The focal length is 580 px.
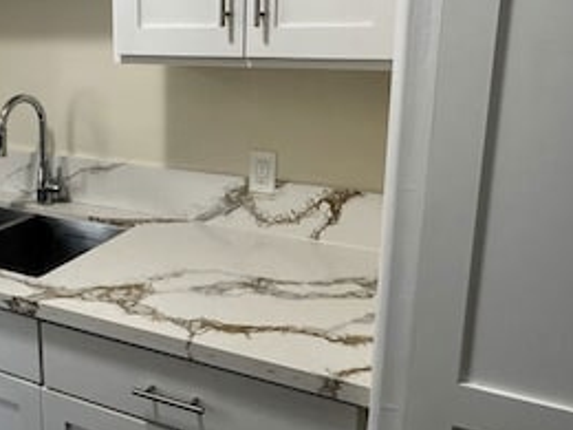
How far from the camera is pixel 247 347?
3.39ft

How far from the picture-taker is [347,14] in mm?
1154

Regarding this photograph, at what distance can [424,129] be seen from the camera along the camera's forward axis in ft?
2.62

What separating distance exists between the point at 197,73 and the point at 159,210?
0.43m

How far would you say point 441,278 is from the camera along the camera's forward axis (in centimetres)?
84

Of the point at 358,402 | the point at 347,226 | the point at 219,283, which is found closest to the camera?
the point at 358,402

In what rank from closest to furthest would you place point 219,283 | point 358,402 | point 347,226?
point 358,402
point 219,283
point 347,226

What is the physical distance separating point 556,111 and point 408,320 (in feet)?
1.09

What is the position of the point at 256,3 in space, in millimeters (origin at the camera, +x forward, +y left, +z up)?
(1194, 71, 448)

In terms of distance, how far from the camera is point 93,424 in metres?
1.20

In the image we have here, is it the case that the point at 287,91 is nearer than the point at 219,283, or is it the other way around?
the point at 219,283

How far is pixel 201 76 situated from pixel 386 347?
101 centimetres

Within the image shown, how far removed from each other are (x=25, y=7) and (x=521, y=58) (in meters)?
1.58

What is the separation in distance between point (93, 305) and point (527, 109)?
83 cm

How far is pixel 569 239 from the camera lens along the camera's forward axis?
0.79m

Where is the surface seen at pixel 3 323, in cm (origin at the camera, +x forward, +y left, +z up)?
(121, 62, -23)

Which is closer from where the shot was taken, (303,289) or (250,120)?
(303,289)

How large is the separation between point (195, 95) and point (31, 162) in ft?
2.16

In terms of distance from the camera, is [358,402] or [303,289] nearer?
[358,402]

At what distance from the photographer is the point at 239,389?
1.06m

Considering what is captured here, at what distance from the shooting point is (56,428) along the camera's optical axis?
1.24m

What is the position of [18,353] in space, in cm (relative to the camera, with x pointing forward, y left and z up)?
(122, 59, -30)

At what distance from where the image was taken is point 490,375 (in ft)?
2.85
